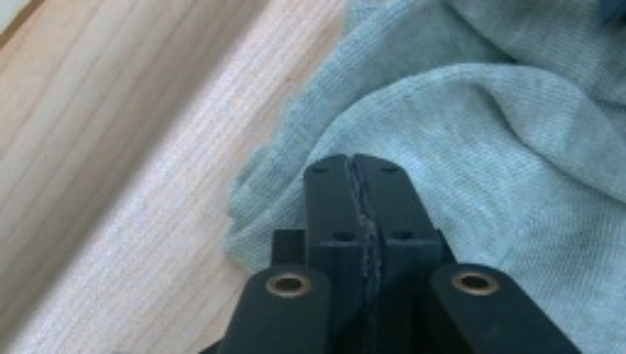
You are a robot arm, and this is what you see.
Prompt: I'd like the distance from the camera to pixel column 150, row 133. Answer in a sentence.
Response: The depth of pixel column 150, row 133 is 4.8 inches.

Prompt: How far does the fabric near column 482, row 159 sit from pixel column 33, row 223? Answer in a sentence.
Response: The straight-line distance between pixel column 33, row 223 and the fabric near column 482, row 159 is 3.9 inches.

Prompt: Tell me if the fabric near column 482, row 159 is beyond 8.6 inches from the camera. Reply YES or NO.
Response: NO

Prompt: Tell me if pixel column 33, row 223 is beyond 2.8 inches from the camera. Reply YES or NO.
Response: YES

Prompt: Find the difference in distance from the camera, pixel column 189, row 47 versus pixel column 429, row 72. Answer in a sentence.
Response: The depth of pixel column 189, row 47 exceeds that of pixel column 429, row 72 by 0.8 inches.

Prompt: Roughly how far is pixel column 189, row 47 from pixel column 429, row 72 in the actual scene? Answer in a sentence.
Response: Pixel column 429, row 72 lies at a distance from pixel column 189, row 47 of about 2.3 inches.

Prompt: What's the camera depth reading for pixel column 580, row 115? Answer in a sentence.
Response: Seen from the camera, pixel column 580, row 115 lies at a depth of 4.3 inches.

